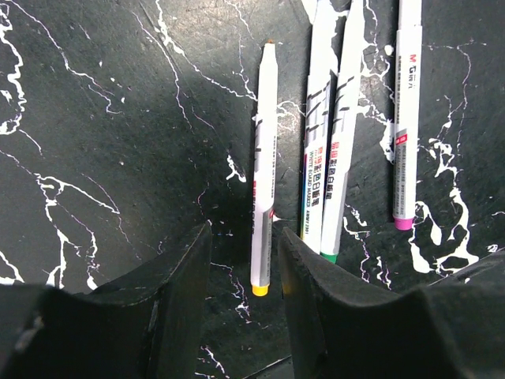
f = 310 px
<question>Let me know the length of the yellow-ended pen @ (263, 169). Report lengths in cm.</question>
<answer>I'd say 12.9cm.</answer>
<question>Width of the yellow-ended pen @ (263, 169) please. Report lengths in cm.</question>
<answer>About 1.0cm across.</answer>
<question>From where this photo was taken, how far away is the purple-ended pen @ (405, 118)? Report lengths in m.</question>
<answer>The depth is 0.145m.</answer>
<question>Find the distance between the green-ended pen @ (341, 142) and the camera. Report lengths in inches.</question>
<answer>5.7in from the camera.</answer>
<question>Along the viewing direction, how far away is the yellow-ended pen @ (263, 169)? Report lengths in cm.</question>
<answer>Roughly 14.7cm.</answer>
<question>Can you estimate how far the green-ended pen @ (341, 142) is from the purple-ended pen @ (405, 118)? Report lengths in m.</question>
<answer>About 0.032m, straight-line.</answer>
